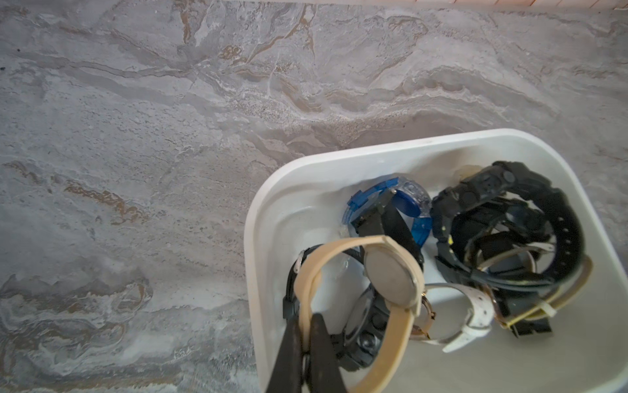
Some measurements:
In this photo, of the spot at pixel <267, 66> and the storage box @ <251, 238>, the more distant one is the spot at pixel <267, 66>.
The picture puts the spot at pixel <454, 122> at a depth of 0.24 meters.
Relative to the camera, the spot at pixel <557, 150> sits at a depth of 0.25 meters.
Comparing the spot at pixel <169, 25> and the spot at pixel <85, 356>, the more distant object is the spot at pixel <169, 25>.
